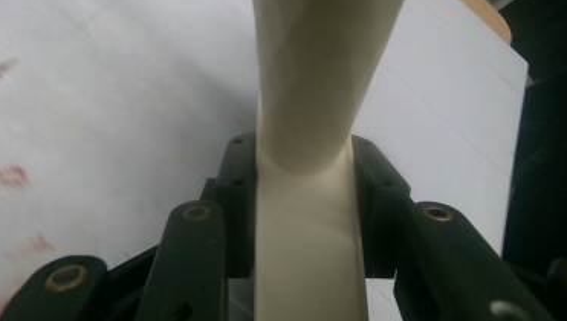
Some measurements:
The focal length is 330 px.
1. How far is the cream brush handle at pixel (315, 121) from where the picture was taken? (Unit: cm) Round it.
The cream brush handle at pixel (315, 121) sits about 8 cm away.
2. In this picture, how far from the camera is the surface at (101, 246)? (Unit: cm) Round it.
Estimated at 13 cm.
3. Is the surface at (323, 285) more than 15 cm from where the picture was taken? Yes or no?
no
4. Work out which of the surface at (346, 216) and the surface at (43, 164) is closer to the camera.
I'd say the surface at (346, 216).
